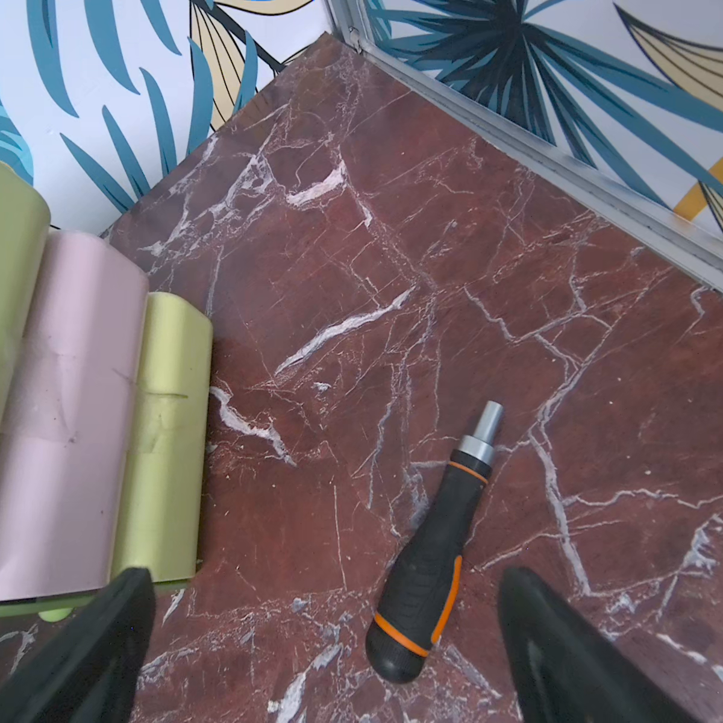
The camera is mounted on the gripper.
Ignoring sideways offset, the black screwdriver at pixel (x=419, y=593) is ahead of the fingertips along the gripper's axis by 7.7cm.
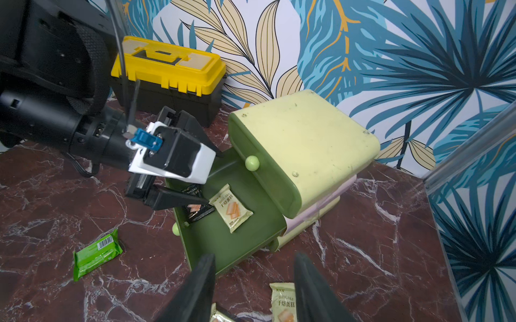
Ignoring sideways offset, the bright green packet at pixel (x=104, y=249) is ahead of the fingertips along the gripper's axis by 17.3cm.
